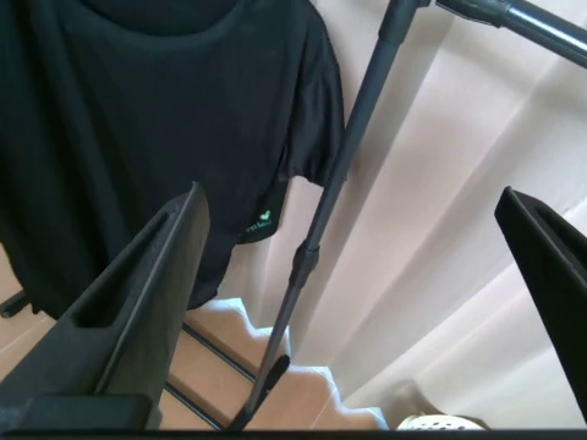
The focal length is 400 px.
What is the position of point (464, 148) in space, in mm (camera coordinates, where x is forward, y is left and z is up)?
(557, -251, 105)

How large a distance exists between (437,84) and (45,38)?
0.449 metres

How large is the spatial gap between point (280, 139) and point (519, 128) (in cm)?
34.2

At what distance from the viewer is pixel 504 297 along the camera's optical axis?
2.059 ft

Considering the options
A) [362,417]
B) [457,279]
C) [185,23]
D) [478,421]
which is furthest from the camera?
[362,417]

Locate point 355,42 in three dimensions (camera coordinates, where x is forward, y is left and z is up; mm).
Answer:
(540, -87, 248)

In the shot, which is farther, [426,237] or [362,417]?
[362,417]

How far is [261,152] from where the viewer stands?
2.064 feet

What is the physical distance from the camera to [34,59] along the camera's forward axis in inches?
17.65

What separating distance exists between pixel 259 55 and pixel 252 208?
28.6 cm

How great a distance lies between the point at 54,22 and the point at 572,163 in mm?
604

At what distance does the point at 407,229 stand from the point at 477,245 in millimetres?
133

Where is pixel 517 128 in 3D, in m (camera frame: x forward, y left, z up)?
(0.503, -0.302, 0.123)

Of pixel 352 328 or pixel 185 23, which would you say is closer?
pixel 185 23

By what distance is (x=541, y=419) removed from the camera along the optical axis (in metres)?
0.758

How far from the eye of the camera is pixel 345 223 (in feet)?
2.386

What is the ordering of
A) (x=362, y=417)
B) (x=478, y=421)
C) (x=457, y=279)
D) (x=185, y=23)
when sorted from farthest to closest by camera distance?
1. (x=362, y=417)
2. (x=478, y=421)
3. (x=457, y=279)
4. (x=185, y=23)

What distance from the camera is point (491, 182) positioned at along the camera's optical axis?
1.828 ft

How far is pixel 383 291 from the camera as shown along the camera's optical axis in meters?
0.867

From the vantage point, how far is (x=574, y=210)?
1.500 feet

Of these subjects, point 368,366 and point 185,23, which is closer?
point 185,23

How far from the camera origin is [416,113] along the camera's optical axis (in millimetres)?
517

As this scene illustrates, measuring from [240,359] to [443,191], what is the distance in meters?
0.877
